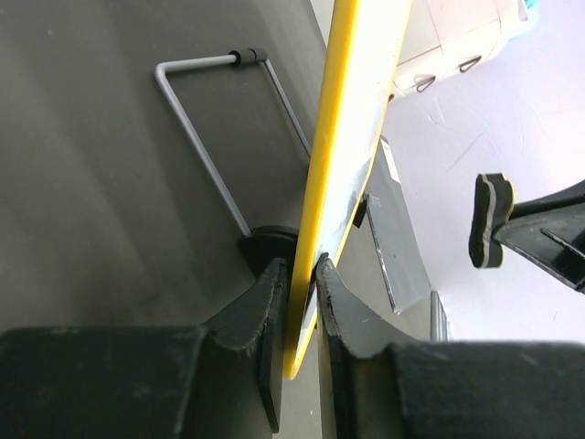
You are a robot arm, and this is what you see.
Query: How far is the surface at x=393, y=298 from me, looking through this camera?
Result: 453mm
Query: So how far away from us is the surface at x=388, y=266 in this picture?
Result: 472mm
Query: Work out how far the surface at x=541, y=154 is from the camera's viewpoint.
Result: 721mm
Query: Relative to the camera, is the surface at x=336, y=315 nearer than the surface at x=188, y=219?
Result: yes
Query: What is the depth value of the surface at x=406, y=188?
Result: 830mm
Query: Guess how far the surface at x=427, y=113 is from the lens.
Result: 777mm
